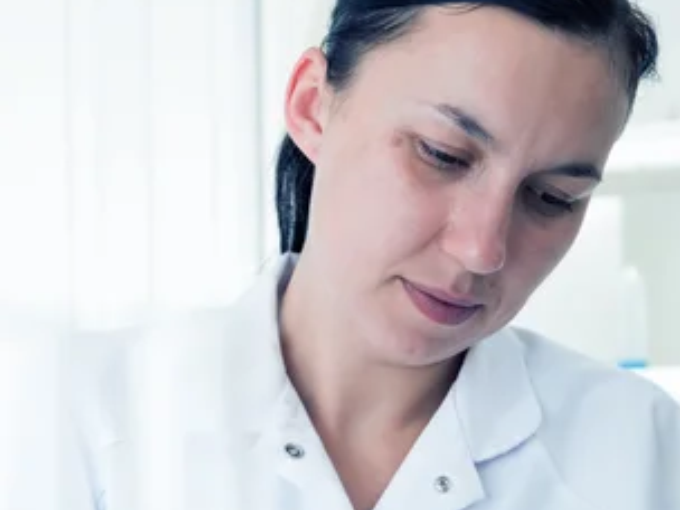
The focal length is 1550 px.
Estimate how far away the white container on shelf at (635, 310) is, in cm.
230.3
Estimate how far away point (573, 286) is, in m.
2.293
